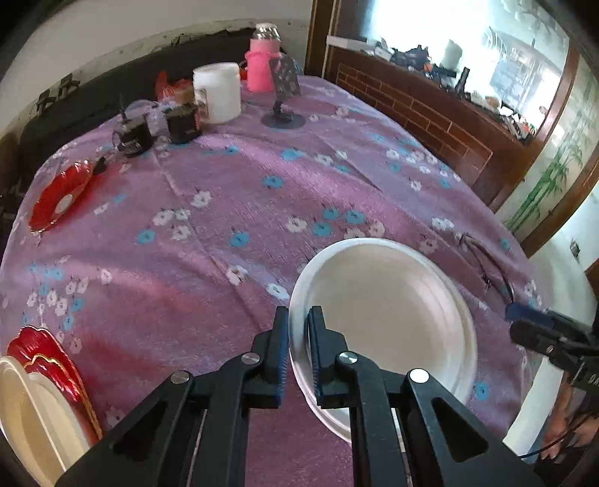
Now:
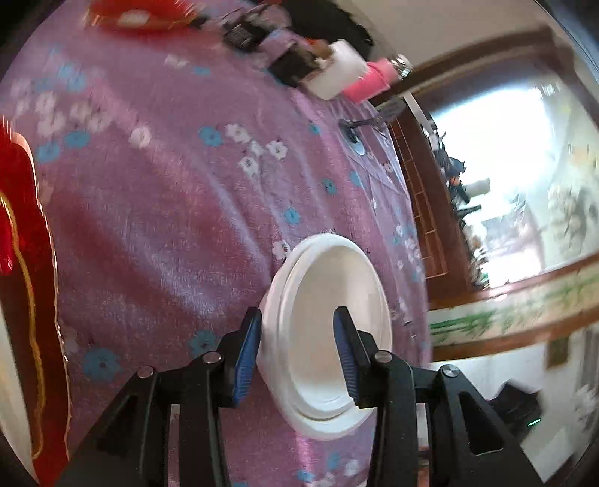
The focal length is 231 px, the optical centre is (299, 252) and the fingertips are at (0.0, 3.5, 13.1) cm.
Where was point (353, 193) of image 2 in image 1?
[296, 168]
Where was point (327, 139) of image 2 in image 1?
[247, 147]
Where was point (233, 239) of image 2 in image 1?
[191, 296]
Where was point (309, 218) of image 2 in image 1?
[258, 228]
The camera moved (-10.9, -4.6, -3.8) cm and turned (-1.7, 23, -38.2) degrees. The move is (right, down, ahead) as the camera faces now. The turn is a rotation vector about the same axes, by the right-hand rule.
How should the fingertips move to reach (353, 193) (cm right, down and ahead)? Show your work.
Match in image 1: (296, 168)
Lens distortion: small
With the camera's turn undone = (296, 168) rotated by (1.7, -23, 38.2) degrees = (265, 144)
Disparity in x = 265 − 353 = -88 px
Pixels from centre = 265 − 299 = -34 px
Depth = (focal length × move right − pixels from centre × move ahead) ÷ disparity = (231 × (-10.9) − (-34) × (-3.8)) ÷ (-88) = (-2517.9 − 129.2) ÷ (-88) = -2647.1 ÷ (-88) = 30.1 cm
Right of the camera ≈ 7.4 cm
Down from the camera ≈ -8.1 cm
From the fingertips = (right, down, depth) − fingertips = (7.4, -8.1, 30.1) − (0.0, 3.5, 13.1) = (7.4, -11.6, 17.0) cm
Between the fingers? no
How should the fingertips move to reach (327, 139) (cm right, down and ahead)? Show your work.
Match in image 1: (247, 147)
Lens distortion: small
With the camera's turn undone = (247, 147) rotated by (1.7, -23, 38.2) degrees = (237, 83)
Disparity in x = 237 − 327 = -90 px
Pixels from centre = 237 − 299 = -62 px
Depth = (focal length × move right − pixels from centre × move ahead) ÷ disparity = (231 × (-10.9) − (-62) × (-3.8)) ÷ (-90) = (-2517.9 − 235.6) ÷ (-90) = -2753.5 ÷ (-90) = 30.6 cm
Right of the camera ≈ 4.2 cm
Down from the camera ≈ -16.4 cm
From the fingertips = (right, down, depth) − fingertips = (4.2, -16.4, 30.6) − (0.0, 3.5, 13.1) = (4.2, -19.9, 17.5) cm
Between the fingers? no
